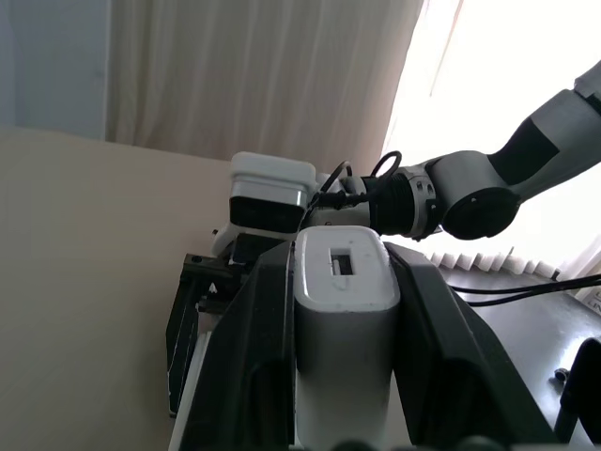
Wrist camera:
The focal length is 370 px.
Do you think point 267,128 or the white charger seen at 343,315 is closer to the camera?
It's the white charger seen at 343,315.
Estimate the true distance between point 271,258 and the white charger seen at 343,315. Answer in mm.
About 23mm apart.
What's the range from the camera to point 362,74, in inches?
45.4in, roughly.
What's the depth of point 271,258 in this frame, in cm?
Somewhere near 8.5cm.
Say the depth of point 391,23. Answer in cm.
It's about 110.5cm away.
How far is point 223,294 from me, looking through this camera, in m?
I'd estimate 0.232m.
